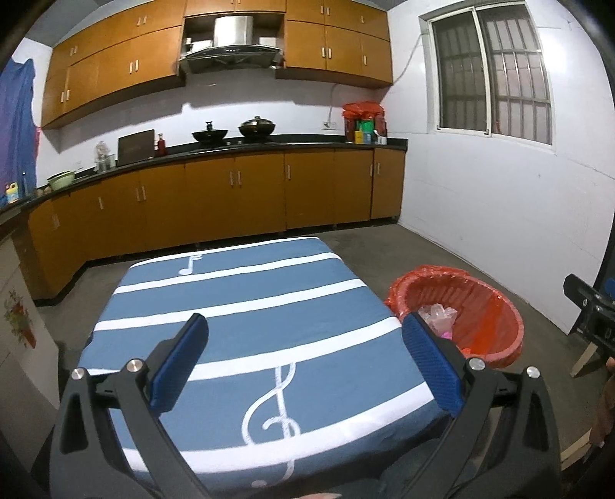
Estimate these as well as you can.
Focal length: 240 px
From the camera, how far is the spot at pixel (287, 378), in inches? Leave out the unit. 10.3
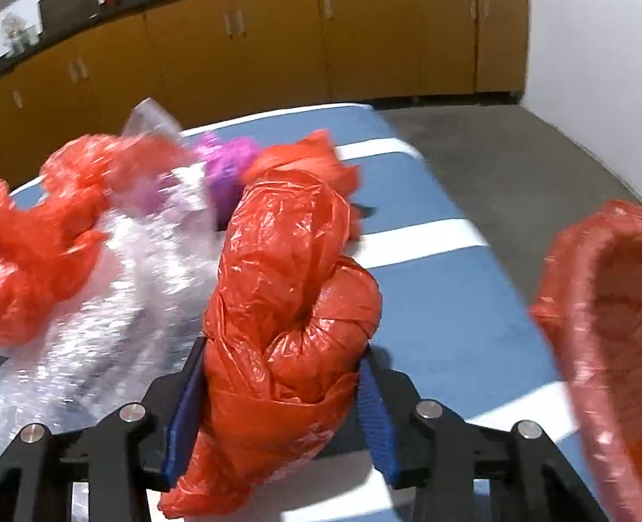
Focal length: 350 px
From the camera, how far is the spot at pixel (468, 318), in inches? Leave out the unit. 6.9
